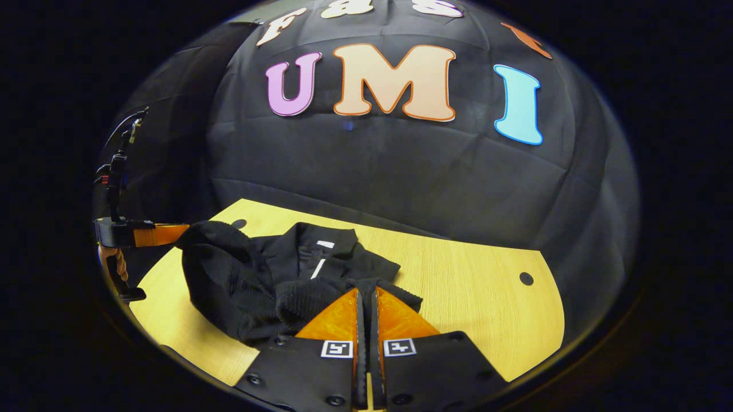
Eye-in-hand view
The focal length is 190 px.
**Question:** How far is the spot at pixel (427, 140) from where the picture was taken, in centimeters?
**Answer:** 46

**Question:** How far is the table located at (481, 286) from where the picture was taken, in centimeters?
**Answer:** 31

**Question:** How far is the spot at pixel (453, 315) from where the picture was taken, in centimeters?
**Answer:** 26

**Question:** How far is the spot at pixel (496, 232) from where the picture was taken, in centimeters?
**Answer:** 49

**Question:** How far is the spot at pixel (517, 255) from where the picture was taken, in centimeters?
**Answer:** 39

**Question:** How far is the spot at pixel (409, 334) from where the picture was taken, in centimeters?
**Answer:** 8

